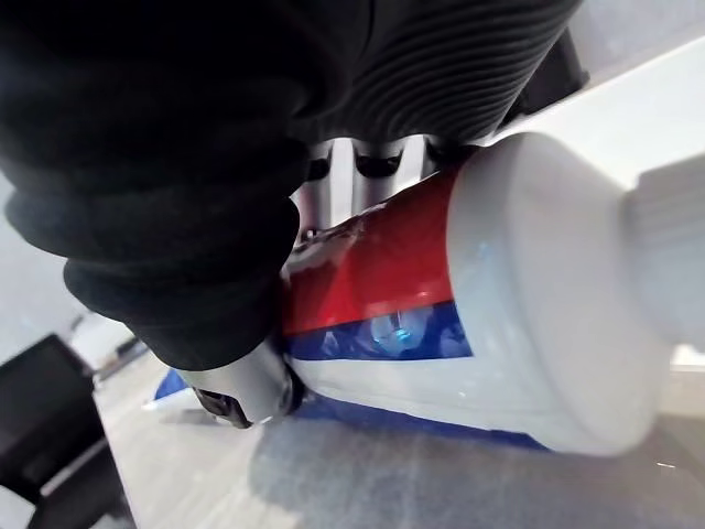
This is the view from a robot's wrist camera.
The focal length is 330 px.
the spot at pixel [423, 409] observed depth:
0.066 metres
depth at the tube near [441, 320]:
0.057 metres
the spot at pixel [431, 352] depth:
0.059 metres
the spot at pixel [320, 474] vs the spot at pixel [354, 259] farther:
the spot at pixel [320, 474]
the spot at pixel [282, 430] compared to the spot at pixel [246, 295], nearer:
the spot at pixel [246, 295]
